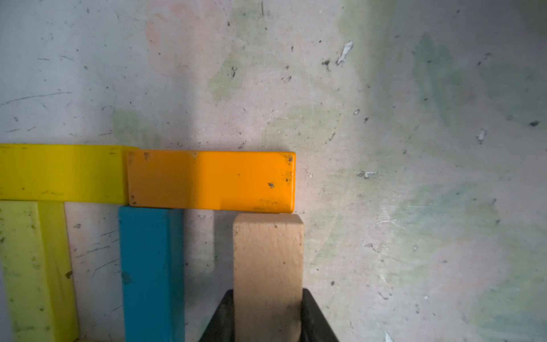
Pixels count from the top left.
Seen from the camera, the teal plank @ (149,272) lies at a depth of 10.2 centimetres.
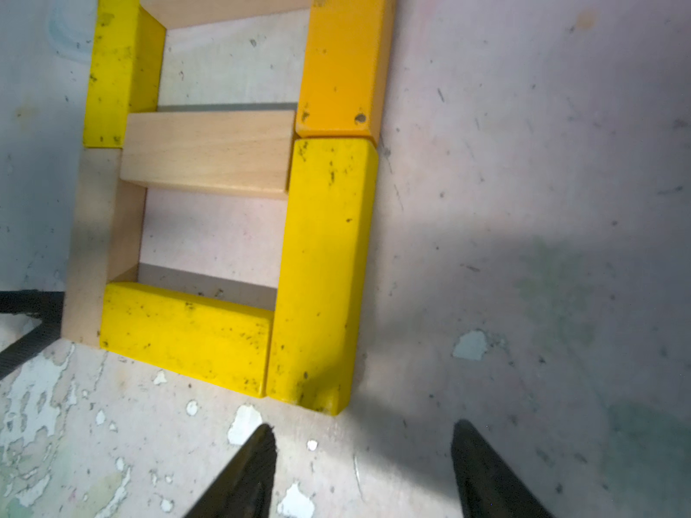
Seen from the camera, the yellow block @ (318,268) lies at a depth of 10.5 centimetres.
